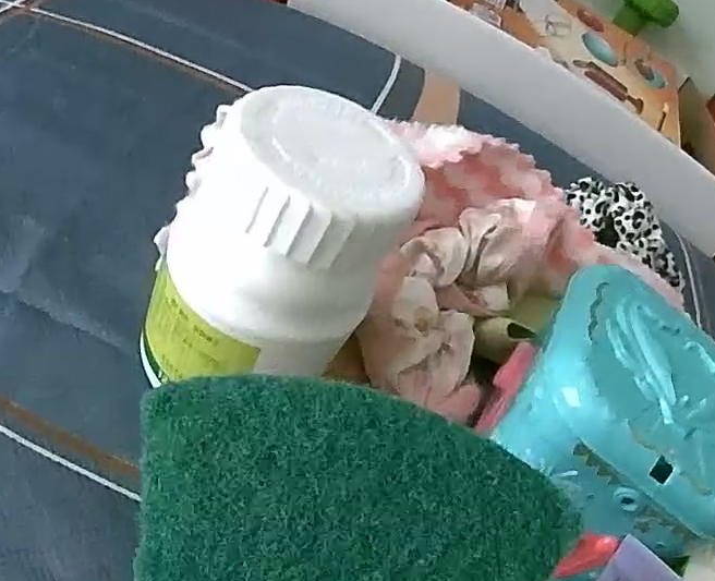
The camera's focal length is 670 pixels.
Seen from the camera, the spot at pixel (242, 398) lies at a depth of 0.101m.
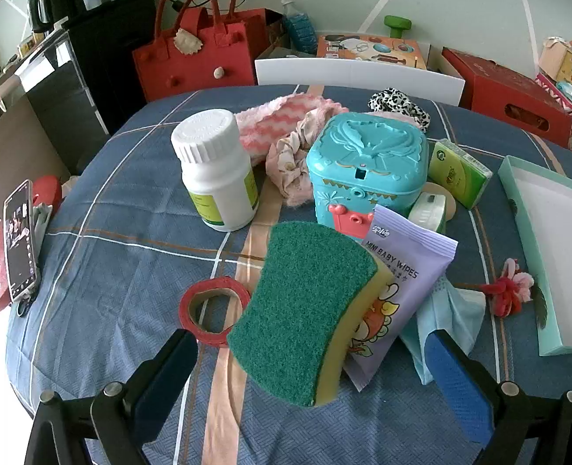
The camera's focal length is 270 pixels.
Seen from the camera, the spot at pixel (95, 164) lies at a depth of 0.359m.
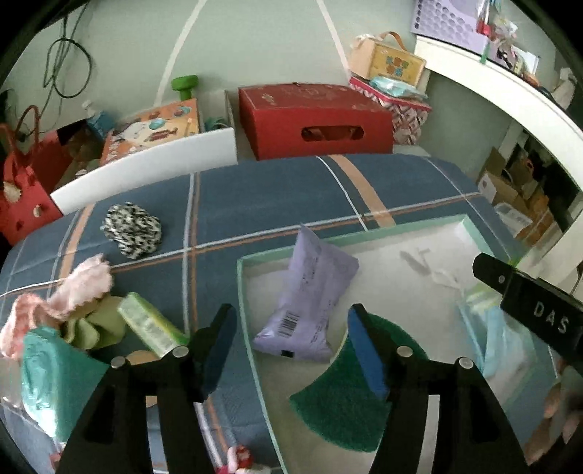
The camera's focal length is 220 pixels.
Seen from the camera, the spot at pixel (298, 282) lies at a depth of 0.159m.
